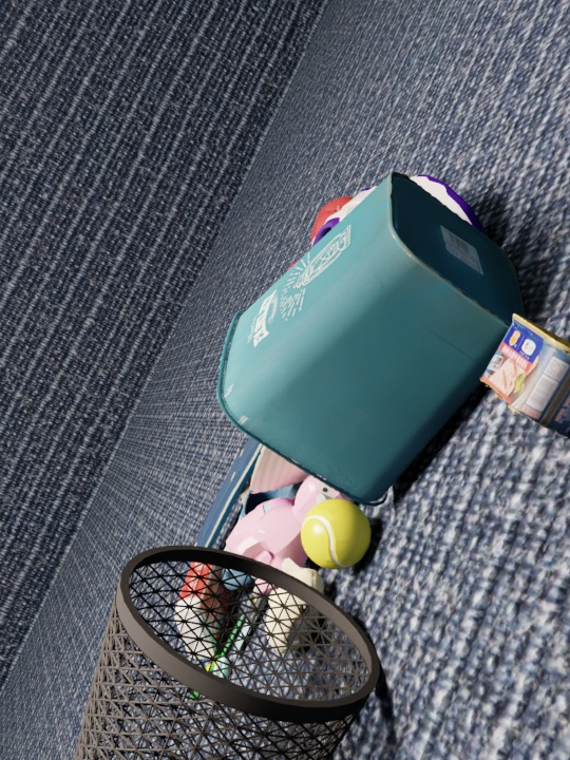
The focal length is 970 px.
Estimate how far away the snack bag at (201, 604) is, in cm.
116.9
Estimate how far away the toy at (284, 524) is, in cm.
101.5
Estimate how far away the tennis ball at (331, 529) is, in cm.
90.2
